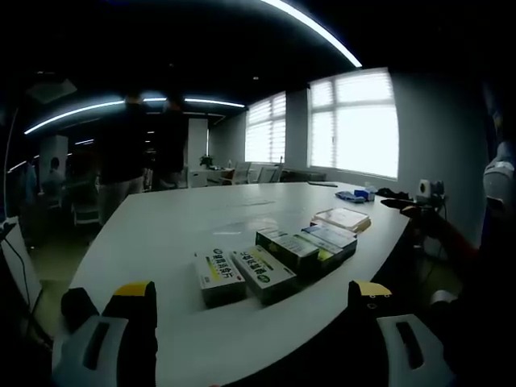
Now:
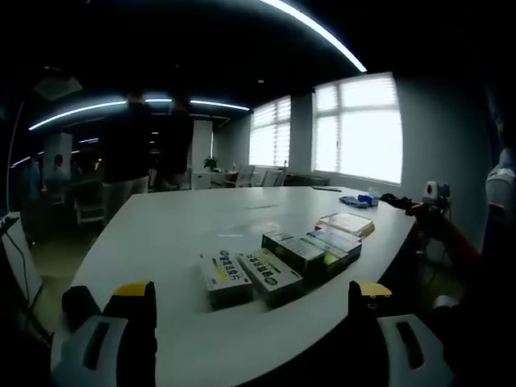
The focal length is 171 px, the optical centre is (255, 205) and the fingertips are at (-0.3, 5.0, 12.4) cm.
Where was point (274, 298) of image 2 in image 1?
[268, 296]
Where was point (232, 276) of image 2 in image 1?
[225, 274]
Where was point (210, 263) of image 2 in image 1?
[204, 261]
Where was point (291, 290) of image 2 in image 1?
[285, 287]
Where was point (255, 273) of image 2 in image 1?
[248, 271]
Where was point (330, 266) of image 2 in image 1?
[324, 262]
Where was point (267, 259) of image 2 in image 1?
[260, 256]
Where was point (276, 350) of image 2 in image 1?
[269, 347]
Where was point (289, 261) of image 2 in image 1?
[282, 258]
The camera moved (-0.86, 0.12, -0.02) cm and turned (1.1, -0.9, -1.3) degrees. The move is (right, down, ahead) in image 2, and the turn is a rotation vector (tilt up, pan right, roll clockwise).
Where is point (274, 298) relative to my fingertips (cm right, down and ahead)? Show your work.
Same point in image 1: (268, 296)
Lens distortion: too large to triangulate
Depth by eye ≈ 21.5 cm
Right of the camera ≈ 2.7 cm
Down from the camera ≈ 13.2 cm
From the fingertips = (right, down, depth) - fingertips = (2.7, 13.2, 21.5) - (-0.3, 5.0, 12.4) = (3.0, 8.2, 9.1) cm
Between the fingers? no
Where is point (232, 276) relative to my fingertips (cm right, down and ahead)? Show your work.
Same point in image 1: (225, 274)
Lens distortion: small
Without the rotation = (225, 274) rotated by (-1.1, 0.9, 1.3) degrees = (226, 277)
Disparity in x = 226 - 232 = -6 px, too small to triangulate
Depth by eye ≈ 24.1 cm
Right of the camera ≈ -3.5 cm
Down from the camera ≈ 10.7 cm
From the fingertips = (right, down, depth) - fingertips = (-3.5, 10.7, 24.1) - (-0.3, 5.0, 12.4) = (-3.2, 5.7, 11.7) cm
Between the fingers? no
